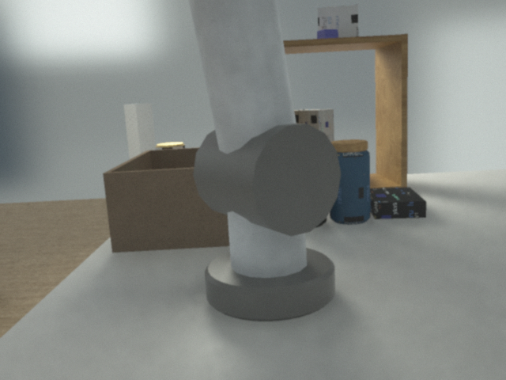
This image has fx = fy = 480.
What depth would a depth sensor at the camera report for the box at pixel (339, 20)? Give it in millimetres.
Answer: 1043 millimeters.
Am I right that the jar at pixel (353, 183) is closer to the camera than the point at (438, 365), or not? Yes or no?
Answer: No.
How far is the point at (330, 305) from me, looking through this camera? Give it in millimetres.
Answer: 502 millimeters.
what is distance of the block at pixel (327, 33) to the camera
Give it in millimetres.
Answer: 971 millimeters.
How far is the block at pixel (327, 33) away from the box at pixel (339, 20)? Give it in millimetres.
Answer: 96 millimeters.
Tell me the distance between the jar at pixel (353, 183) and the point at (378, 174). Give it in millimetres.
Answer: 421 millimeters.
